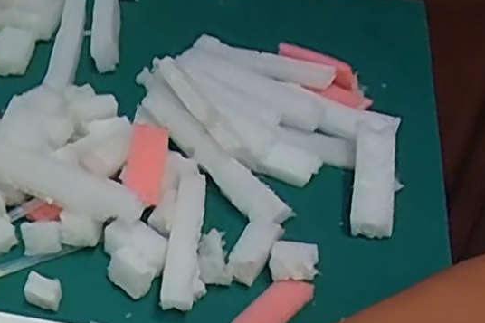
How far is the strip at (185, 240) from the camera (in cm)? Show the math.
Edges: (194, 171), (176, 310)
Real span ~ 10.0 cm
Apparent span = sqrt((194 - 176)**2 + (310 - 171)**2) = 140 px
Focal length ~ 660 px
Depth = focal length * real span / apparent span = 660 * 10.0 / 140 = 47.1 cm
